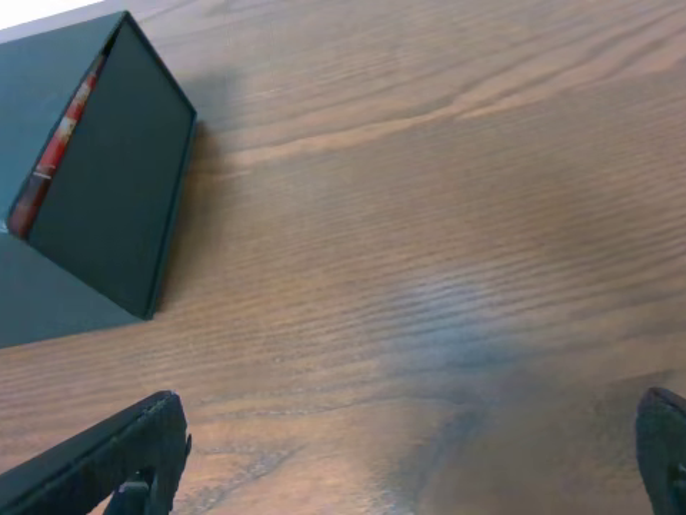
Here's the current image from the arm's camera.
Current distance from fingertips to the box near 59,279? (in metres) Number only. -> 0.193
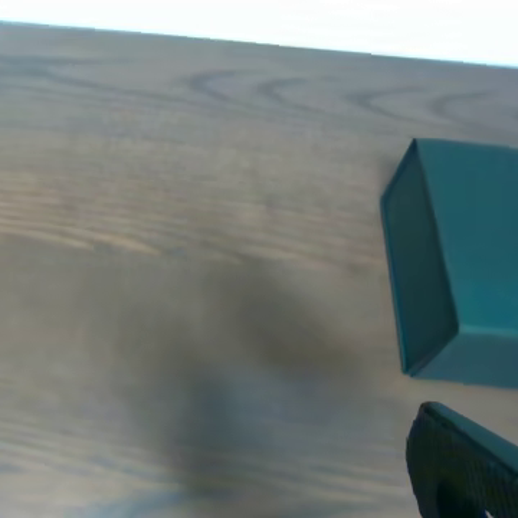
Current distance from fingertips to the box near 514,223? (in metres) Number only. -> 0.333
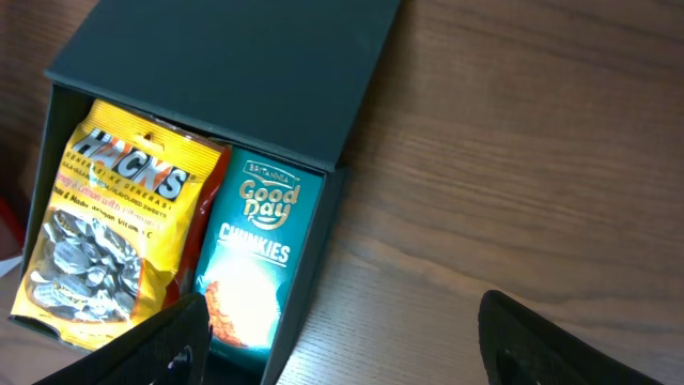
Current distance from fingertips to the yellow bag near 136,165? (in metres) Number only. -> 0.202
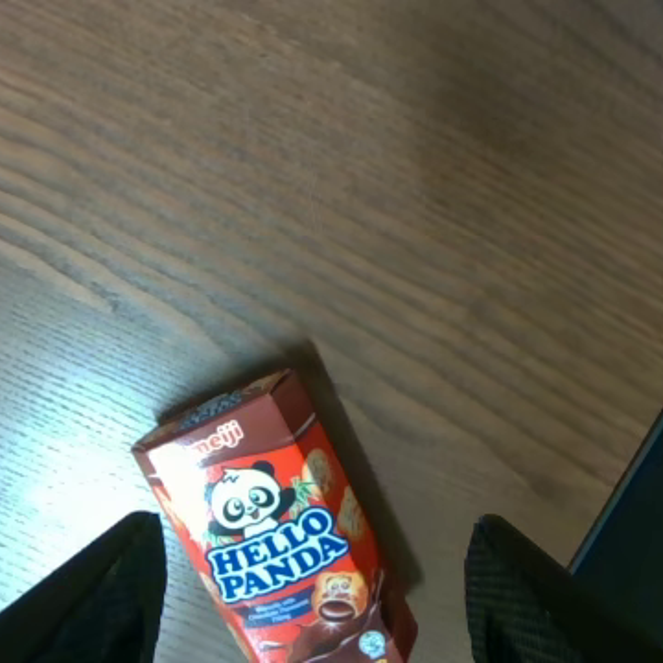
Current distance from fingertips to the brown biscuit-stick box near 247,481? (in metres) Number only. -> 0.155
